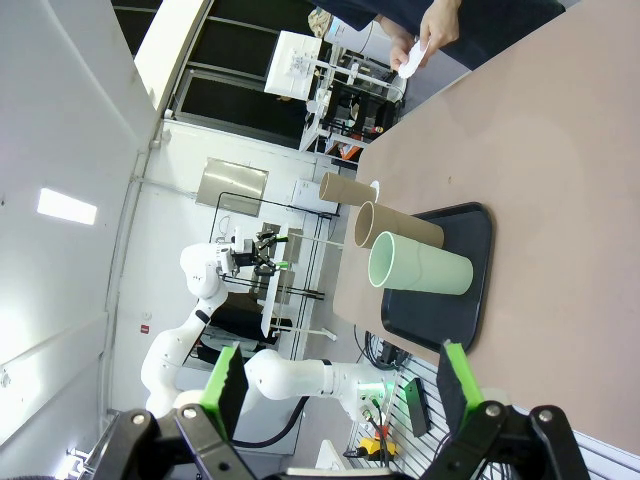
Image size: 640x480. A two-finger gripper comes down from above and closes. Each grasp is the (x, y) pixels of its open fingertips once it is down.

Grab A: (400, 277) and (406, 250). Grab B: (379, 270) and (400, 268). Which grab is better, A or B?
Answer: B

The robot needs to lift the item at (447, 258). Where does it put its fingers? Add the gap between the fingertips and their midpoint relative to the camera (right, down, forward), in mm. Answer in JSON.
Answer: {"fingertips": [[396, 293], [410, 235]], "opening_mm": 90, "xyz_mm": [124, 25, 534]}

